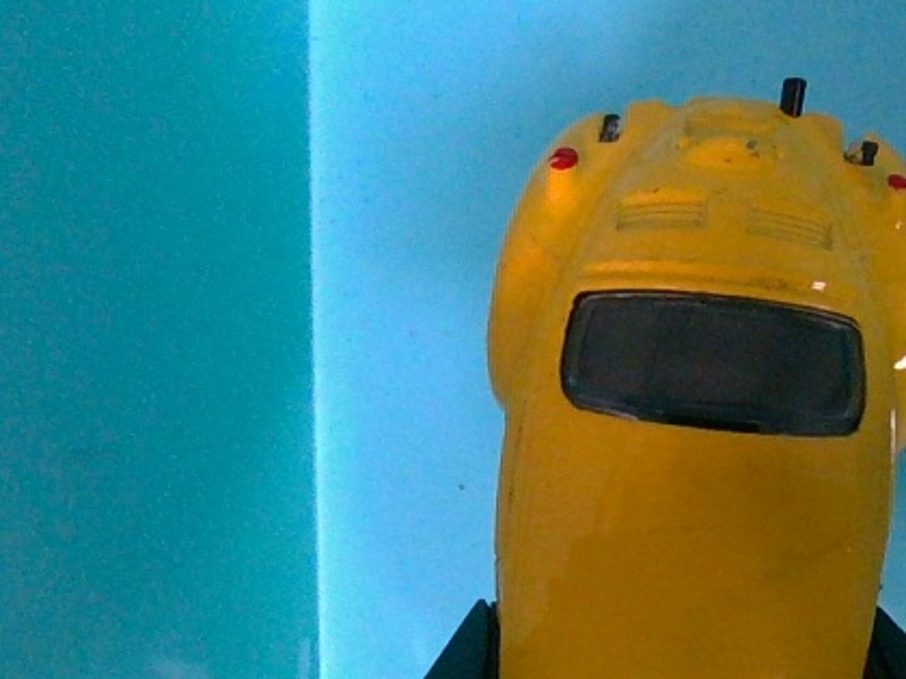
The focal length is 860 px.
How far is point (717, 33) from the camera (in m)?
0.14
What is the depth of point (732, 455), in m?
0.07
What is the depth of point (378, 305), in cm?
15.9
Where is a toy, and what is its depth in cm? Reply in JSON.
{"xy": [719, 302], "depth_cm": 7.4}
